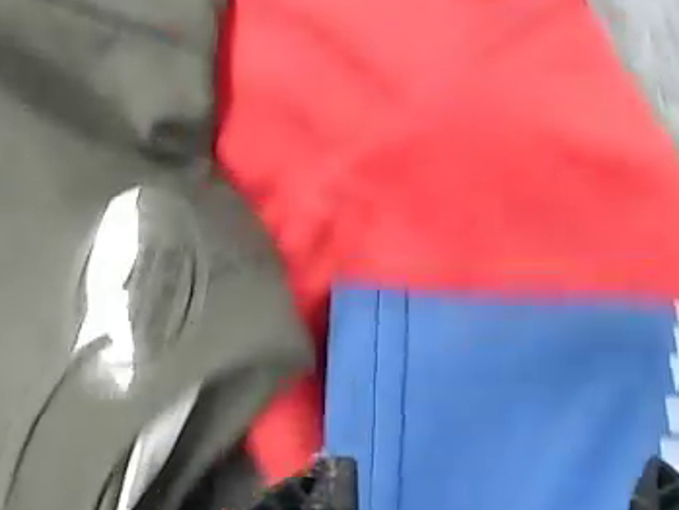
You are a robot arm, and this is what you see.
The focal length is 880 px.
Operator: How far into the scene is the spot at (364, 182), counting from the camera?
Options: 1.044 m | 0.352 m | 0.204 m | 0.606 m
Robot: 0.204 m
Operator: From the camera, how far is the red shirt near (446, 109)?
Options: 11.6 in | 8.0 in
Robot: 8.0 in
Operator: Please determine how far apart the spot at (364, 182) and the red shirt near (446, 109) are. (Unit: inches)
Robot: 1.0 in
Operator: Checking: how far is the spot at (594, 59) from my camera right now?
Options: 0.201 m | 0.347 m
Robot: 0.201 m
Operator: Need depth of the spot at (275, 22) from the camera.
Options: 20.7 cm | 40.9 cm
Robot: 20.7 cm
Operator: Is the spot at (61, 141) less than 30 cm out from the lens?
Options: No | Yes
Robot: Yes
